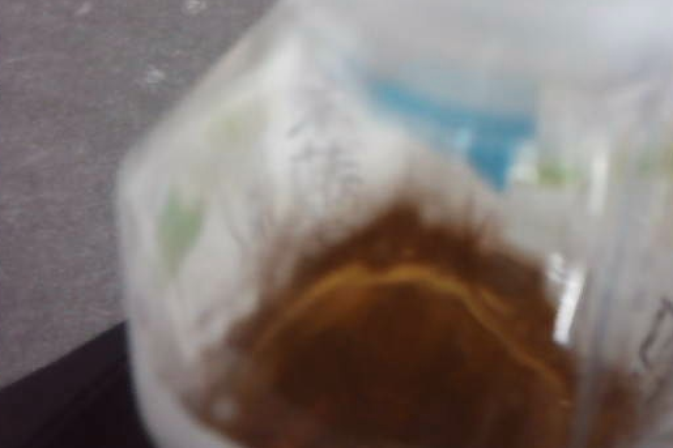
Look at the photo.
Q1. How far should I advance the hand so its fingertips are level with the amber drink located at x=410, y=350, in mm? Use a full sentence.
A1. Looking down the gripper's axis, the fingertips are behind the amber drink located at x=410, y=350 by 56mm.

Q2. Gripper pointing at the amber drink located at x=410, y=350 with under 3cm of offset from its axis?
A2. no

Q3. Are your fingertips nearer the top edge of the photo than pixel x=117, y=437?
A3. Yes.

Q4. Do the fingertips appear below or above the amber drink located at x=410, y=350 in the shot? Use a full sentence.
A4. In the shot, the fingertips are above the amber drink located at x=410, y=350.

